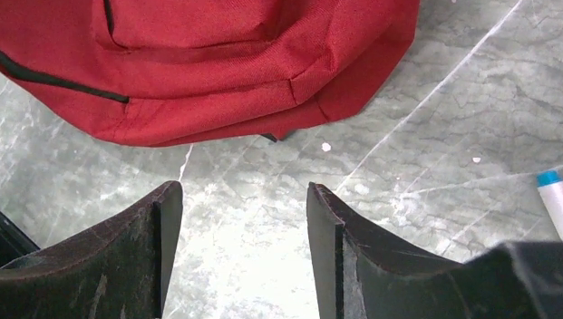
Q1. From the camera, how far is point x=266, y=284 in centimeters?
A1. 30.2 cm

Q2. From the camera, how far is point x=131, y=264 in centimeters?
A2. 9.2 cm

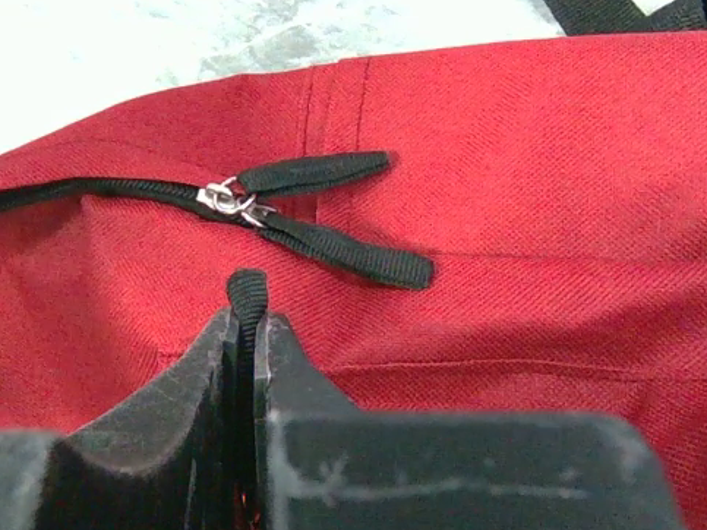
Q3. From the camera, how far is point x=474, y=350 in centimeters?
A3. 16.6 cm

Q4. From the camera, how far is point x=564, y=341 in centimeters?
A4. 16.4 cm

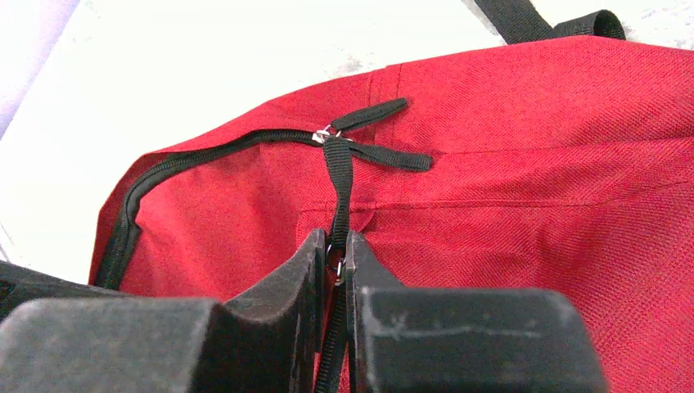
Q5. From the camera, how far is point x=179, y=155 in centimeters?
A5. 22.1 cm

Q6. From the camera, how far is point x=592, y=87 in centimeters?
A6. 17.0 cm

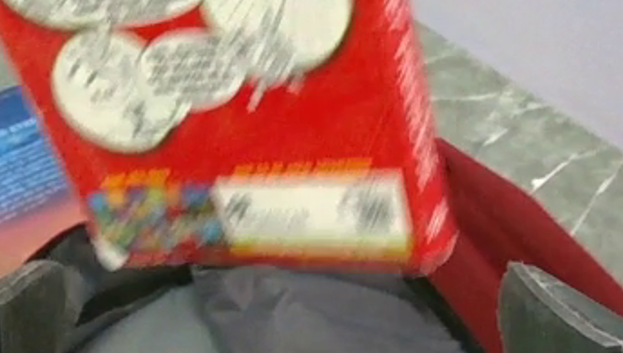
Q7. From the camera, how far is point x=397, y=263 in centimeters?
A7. 26.4 cm

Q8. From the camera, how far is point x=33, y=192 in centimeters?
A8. 57.1 cm

